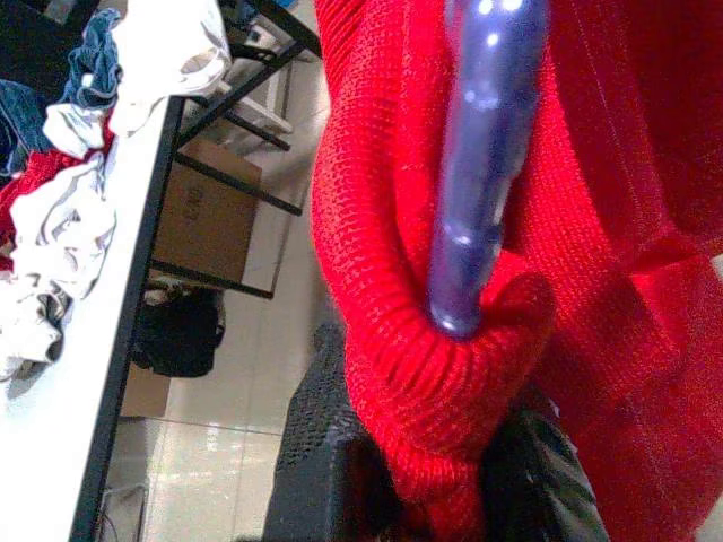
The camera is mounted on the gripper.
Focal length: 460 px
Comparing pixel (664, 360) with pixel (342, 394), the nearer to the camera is pixel (342, 394).
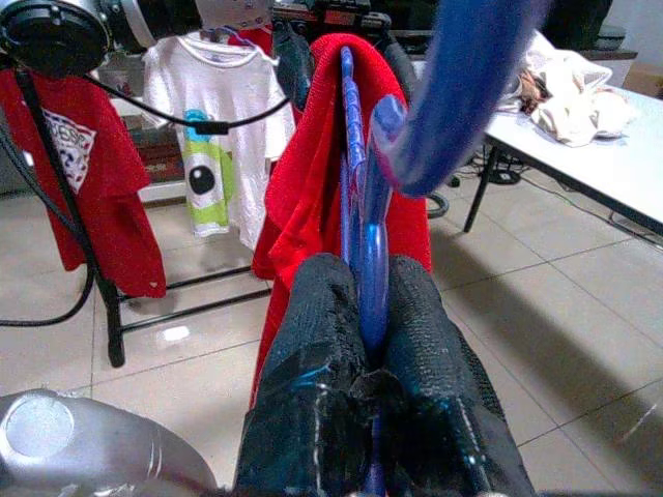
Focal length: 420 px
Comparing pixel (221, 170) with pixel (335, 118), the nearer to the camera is pixel (335, 118).
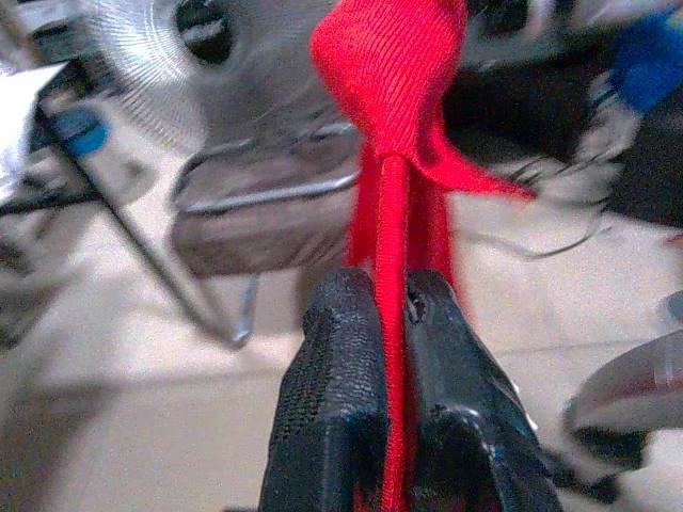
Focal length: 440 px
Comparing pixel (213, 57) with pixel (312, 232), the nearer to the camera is pixel (213, 57).
